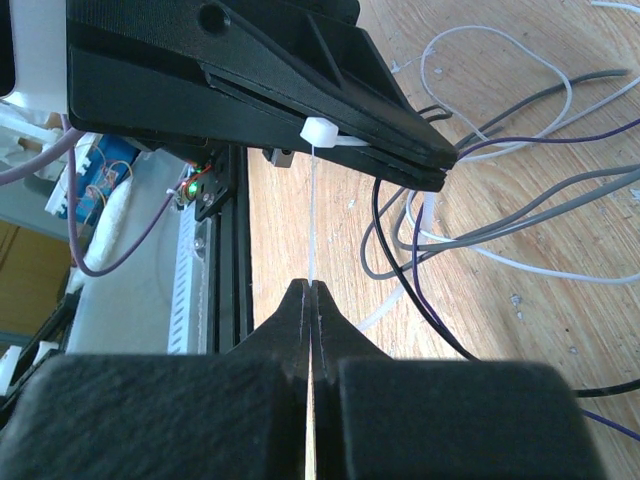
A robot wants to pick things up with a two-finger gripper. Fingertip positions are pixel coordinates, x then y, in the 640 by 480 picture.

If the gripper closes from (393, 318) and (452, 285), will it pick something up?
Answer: Yes

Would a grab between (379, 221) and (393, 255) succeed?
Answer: No

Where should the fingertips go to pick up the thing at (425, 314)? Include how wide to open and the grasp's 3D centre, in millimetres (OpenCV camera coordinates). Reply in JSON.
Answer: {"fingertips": [[372, 257], [406, 229]], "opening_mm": 27, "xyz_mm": [40, 1, 234]}

